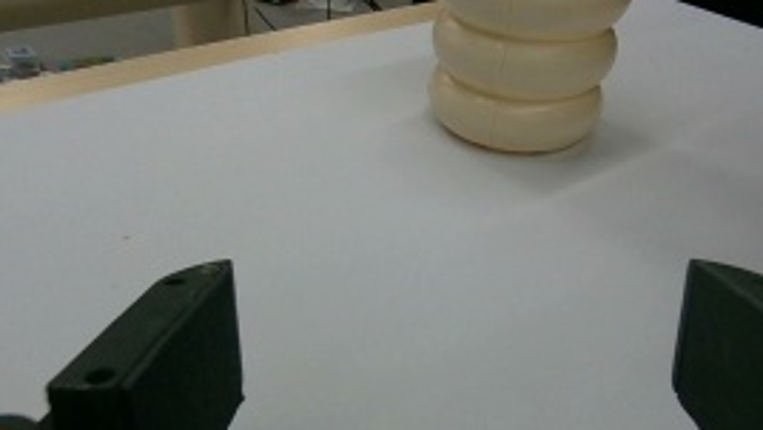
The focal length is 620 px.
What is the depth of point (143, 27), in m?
1.935
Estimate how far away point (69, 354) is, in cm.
22.4
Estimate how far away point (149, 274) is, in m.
0.260
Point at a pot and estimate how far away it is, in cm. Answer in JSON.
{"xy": [533, 41], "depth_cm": 31.0}
